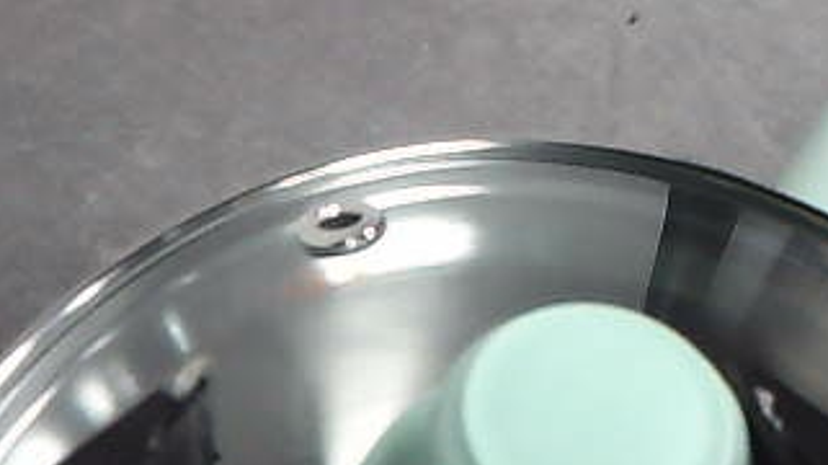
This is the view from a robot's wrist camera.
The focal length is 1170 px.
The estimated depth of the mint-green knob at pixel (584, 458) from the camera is 10.6 cm.
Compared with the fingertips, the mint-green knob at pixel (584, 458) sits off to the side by 1.0 cm right.
